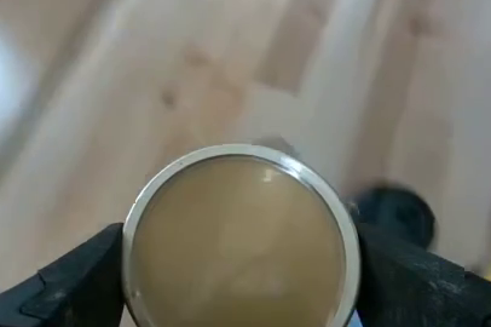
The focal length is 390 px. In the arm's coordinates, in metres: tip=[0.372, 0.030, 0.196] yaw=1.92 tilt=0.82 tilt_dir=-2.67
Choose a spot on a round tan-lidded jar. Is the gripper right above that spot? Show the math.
Round tan-lidded jar: at (243, 254)
Spot straight below the gripper: (232, 240)
Error right in the picture: about 0.003 m
Error up in the picture: about -0.006 m
Picture right, in the arm's axes = (cos(yaw), sin(yaw)) = (cos(1.92), sin(1.92)) = (-0.342, 0.940)
Picture up, in the arm's axes = (-sin(yaw), cos(yaw)) = (-0.940, -0.342)
Move = error right * picture right + error up * picture up = 0.003 * (-0.342, 0.940) + (-0.006) * (-0.940, -0.342) = (0.005, 0.005) m
Target = tip + move = (0.372, 0.030) + (0.005, 0.005) = (0.377, 0.035) m
Distance to move = sqrt(0.005^2 + 0.005^2) = 0.007 m
Lined up (within 0.02 m)? 0.007 < 0.02, so yes
